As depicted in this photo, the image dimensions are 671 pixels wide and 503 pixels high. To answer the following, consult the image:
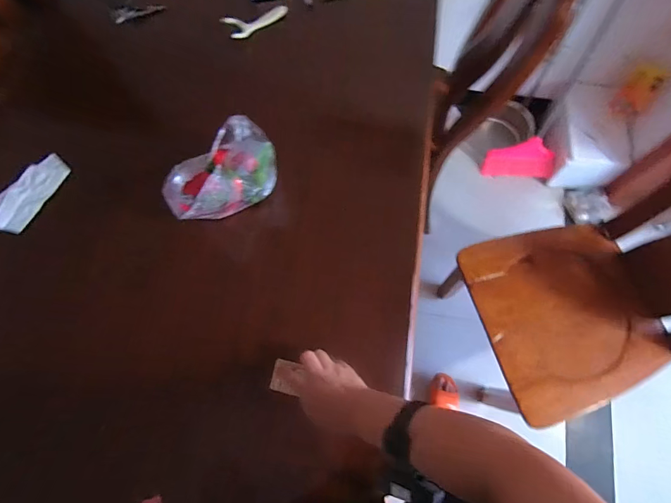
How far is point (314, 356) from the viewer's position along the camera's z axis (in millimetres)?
517

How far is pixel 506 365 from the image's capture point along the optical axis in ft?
2.77

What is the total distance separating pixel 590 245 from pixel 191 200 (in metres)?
0.96

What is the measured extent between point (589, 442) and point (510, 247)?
0.74 m

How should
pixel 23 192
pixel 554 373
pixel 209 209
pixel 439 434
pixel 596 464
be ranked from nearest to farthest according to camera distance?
pixel 439 434
pixel 209 209
pixel 23 192
pixel 554 373
pixel 596 464

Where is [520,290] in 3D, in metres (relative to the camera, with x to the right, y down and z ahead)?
(0.465, 0.097, 0.888)

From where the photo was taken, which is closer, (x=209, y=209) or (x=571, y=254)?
(x=209, y=209)

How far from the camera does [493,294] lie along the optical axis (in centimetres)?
89.0

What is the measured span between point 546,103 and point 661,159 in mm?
430

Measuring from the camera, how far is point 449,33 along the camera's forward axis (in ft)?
3.25

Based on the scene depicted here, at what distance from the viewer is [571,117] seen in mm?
1189

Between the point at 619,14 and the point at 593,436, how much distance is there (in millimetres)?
1256

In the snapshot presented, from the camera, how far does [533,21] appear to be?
61.6 centimetres

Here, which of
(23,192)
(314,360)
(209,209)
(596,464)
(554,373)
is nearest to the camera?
(314,360)

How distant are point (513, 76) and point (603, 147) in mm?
928

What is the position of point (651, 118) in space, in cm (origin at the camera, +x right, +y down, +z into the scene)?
(105.9, -44.4, 116.6)

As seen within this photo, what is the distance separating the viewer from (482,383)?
1.21m

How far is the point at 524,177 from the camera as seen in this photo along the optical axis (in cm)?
139.8

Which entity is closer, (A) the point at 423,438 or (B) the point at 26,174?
(A) the point at 423,438

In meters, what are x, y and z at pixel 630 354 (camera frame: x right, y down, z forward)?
(0.699, 0.245, 0.826)

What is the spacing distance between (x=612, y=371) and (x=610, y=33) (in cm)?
93.5

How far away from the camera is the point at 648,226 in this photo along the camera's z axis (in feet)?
2.72

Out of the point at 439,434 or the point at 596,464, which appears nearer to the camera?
the point at 439,434
